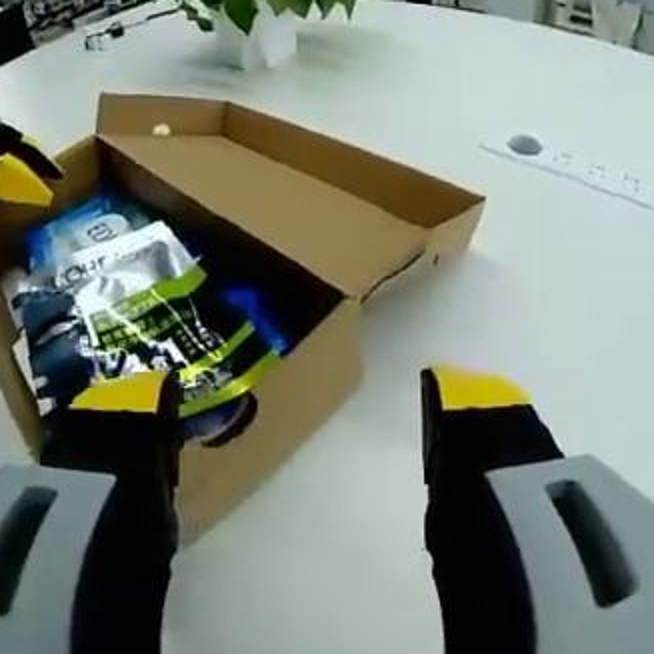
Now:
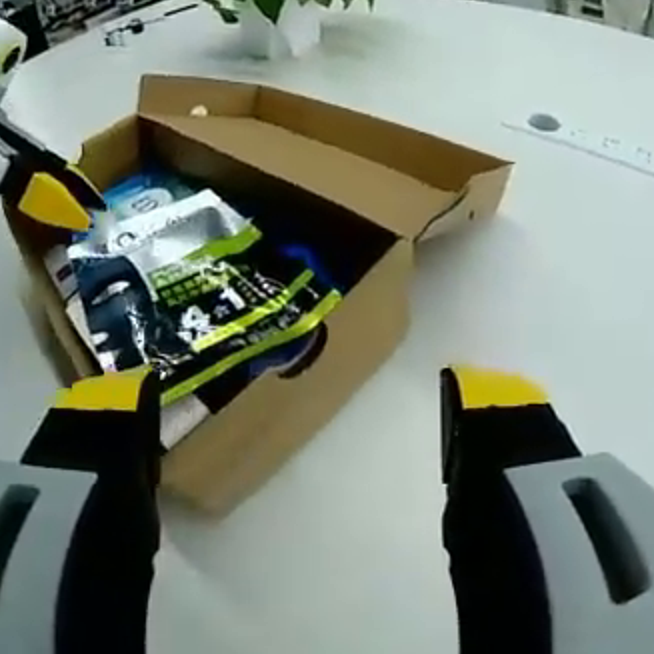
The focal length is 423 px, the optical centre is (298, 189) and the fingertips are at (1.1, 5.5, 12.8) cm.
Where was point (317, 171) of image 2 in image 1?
[272, 205]
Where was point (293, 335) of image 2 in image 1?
[226, 396]
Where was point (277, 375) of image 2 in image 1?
[202, 444]
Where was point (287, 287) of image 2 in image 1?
[226, 340]
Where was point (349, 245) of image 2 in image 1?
[297, 293]
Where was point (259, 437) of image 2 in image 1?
[199, 490]
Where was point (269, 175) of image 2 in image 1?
[215, 214]
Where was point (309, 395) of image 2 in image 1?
[244, 455]
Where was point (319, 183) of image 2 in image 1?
[269, 223]
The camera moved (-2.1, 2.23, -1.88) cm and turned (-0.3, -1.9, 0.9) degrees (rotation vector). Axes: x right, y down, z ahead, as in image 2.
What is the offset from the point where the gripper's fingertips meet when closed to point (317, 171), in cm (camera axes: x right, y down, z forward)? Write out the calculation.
In image 1: (272, 205)
Lens distortion: small
With the camera's turn undone = (272, 205) rotated by (0.3, 1.9, -0.9) degrees = (286, 203)
Disparity in y = 203 − 171 = 32 px
Pixels from centre = 203 − 189 = 14 px
Depth = (focal length × move down − pixels from centre × move ahead) / disparity = (423 × 2.23 − 14 × (-1.88)) / 32 = (943.29 − (-26.32)) / 32 = 969.61 / 32 = 30.3 cm
Right of the camera = (x − centre x) × depth / focal length = (317 − 298) × 30.3 / 423 = 1.4 cm
Down from the camera = (y − centre y) × depth / focal length = (171 − 189) × 30.3 / 423 = -1.3 cm
From the fingertips = (right, down, depth) − fingertips = (1.4, -1.3, 30.3) − (1.1, 5.5, 12.8) = (0.3, -6.8, 17.5) cm
Would the fingertips close on that exact spot? no
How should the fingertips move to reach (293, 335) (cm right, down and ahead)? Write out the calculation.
In image 1: (226, 396)
Lens distortion: too large to triangulate
Estimated depth ≈ 18.8 cm
Right of the camera ≈ -0.3 cm
Down from the camera ≈ 6.8 cm
From the fingertips = (right, down, depth) − fingertips = (-0.3, 6.8, 18.8) − (1.1, 5.5, 12.8) = (-1.4, 1.3, 6.0) cm
Would the fingertips close on that exact spot? no
